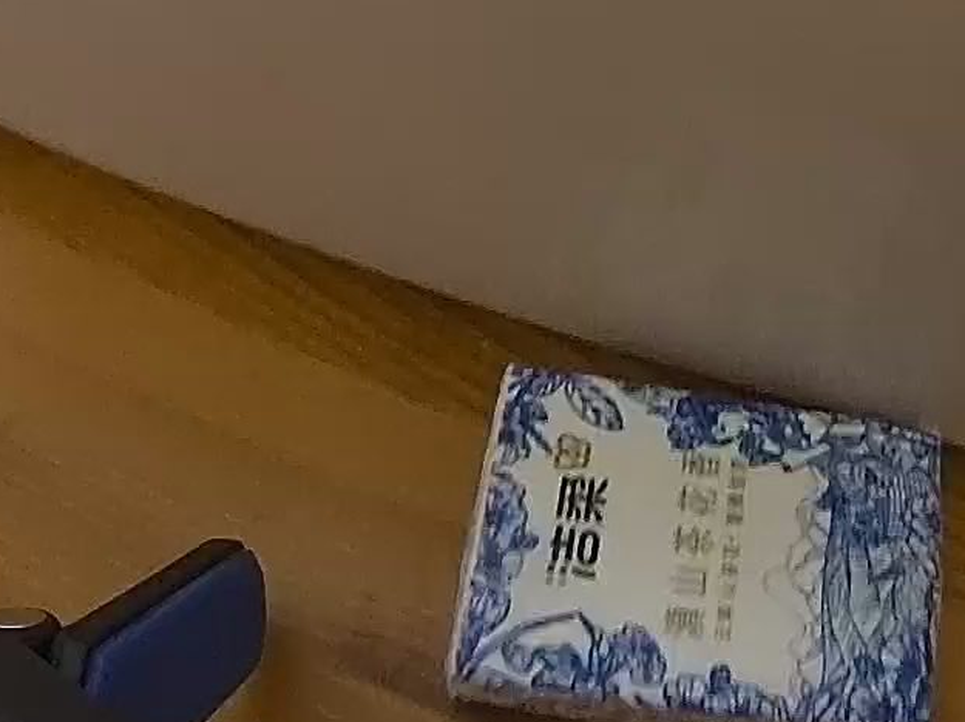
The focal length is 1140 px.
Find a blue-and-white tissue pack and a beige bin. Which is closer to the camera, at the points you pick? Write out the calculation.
Blue-and-white tissue pack: pixel (704, 577), depth ≈ 14.2 cm
Beige bin: pixel (658, 68), depth ≈ 11.5 cm
Depths: 11.5 < 14.2
Closer: beige bin
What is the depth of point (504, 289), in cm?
16.6
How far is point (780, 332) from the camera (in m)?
0.152
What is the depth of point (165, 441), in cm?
16.6
